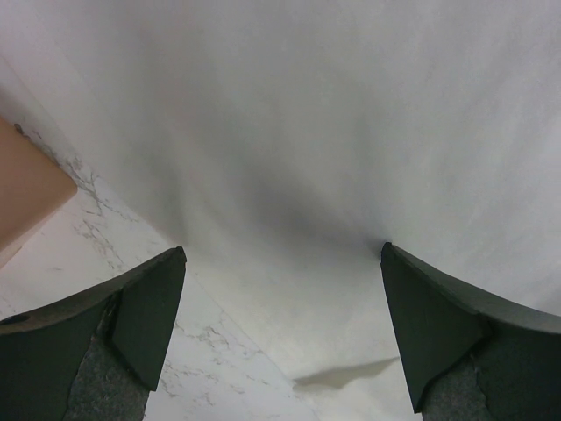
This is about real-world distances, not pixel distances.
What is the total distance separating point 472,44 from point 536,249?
89 mm

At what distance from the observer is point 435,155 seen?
0.412 feet

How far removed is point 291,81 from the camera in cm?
11.9

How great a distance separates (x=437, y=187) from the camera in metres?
0.132

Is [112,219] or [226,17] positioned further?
[112,219]

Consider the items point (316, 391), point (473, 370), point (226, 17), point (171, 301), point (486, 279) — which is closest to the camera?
point (473, 370)

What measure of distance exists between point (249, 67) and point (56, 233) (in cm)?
13.5

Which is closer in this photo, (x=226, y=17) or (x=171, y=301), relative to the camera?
(x=226, y=17)

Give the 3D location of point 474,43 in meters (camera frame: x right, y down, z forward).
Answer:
(0.058, -0.052, 0.105)

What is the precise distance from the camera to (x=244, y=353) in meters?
0.208

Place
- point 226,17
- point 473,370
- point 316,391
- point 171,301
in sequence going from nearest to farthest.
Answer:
1. point 473,370
2. point 226,17
3. point 171,301
4. point 316,391

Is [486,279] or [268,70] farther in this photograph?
[486,279]

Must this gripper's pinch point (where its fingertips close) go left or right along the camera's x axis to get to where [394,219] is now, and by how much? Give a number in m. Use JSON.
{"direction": "right", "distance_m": 0.047}

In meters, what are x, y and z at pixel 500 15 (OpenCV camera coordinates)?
(0.063, -0.058, 0.100)

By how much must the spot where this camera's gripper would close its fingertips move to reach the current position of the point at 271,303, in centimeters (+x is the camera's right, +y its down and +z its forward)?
(-0.6, 2.9, 3.1)

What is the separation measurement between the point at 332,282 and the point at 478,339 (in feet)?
0.309

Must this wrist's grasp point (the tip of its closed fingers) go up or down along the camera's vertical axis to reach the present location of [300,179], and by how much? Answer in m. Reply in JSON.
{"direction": "up", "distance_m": 0.032}

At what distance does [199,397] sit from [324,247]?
0.550 feet

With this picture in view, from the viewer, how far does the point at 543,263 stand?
0.472ft

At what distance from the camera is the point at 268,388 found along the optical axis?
0.225m

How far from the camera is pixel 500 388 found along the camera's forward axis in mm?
68

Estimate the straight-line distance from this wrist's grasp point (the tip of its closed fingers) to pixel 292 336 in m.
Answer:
0.067

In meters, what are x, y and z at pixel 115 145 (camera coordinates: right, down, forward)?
(-0.071, -0.028, 0.142)

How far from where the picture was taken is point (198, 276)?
177 mm

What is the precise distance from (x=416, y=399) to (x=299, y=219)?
7.9 cm

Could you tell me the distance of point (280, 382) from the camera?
8.66 inches

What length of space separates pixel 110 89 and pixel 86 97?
1.2 cm
